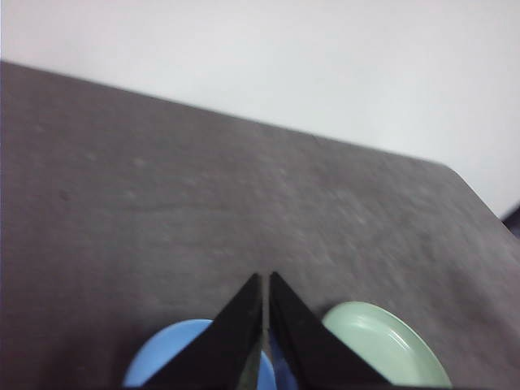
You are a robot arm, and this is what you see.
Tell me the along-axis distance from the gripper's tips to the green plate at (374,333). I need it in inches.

11.7 inches

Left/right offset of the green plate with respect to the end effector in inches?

Right 5.7 inches

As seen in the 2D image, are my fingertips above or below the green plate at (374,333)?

Above

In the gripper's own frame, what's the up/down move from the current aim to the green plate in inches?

Down 10.9 inches

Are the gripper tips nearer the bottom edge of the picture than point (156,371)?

No

